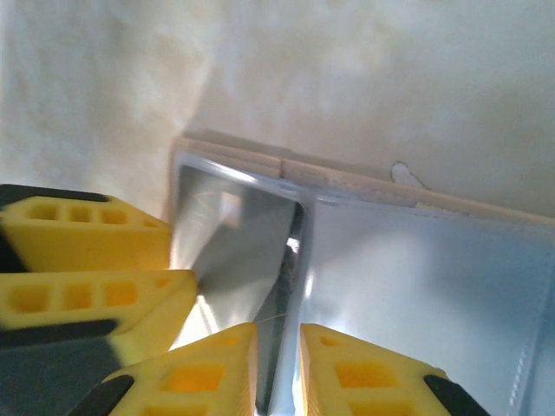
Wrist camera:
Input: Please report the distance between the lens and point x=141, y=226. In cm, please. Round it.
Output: 14 centimetres or so.
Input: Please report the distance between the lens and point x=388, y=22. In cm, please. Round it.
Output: 9 centimetres or so.
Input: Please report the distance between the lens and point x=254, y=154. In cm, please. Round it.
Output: 12 centimetres or so.
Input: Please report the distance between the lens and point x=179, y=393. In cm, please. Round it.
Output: 6 centimetres or so.
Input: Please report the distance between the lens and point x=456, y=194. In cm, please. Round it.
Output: 9 centimetres or so.
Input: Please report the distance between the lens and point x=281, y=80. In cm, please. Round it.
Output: 11 centimetres or so.
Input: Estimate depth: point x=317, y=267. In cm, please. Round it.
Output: Depth: 11 centimetres.
